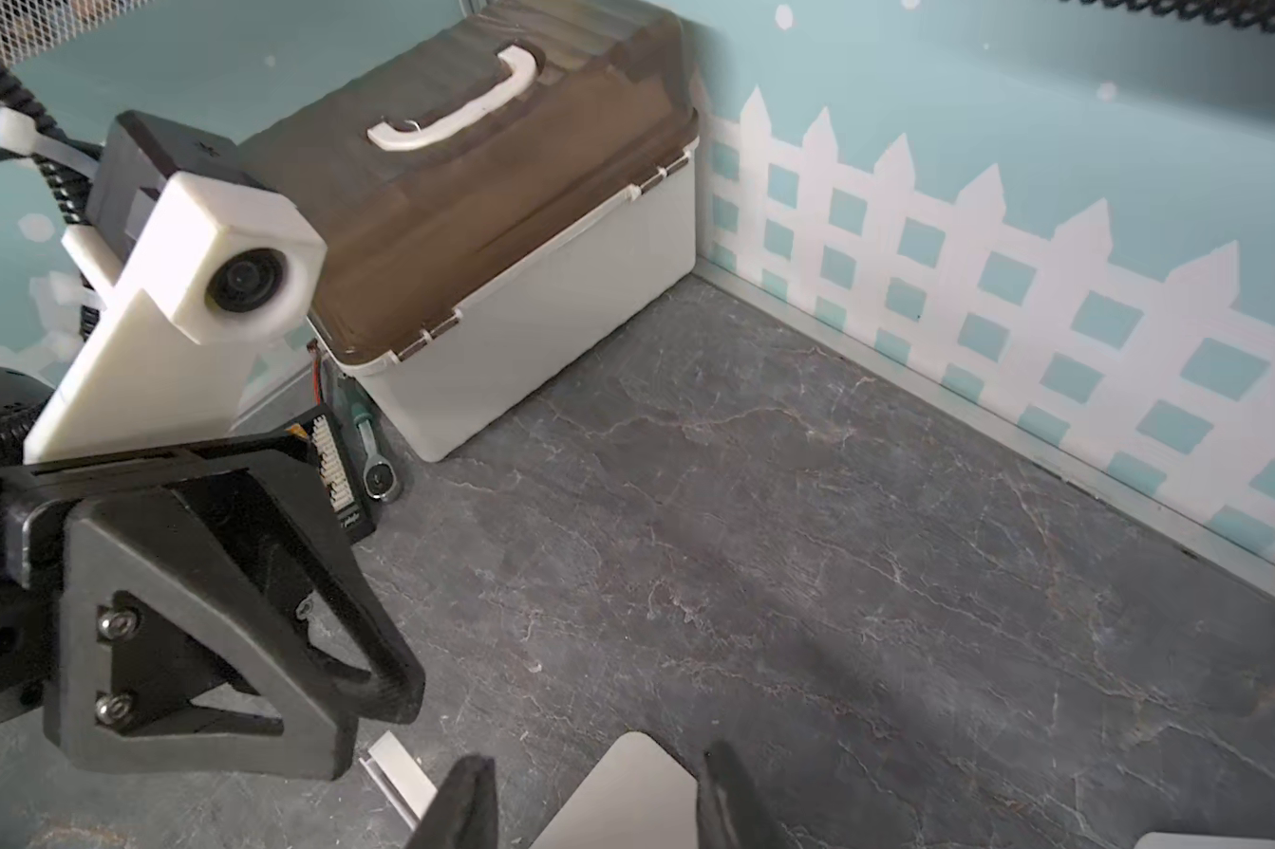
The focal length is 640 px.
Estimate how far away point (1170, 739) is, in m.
0.34
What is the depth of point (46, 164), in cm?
15.4
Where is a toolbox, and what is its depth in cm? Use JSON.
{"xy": [485, 172], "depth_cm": 42.6}
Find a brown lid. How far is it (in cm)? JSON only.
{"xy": [435, 215], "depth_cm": 41.7}
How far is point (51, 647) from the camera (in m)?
0.16
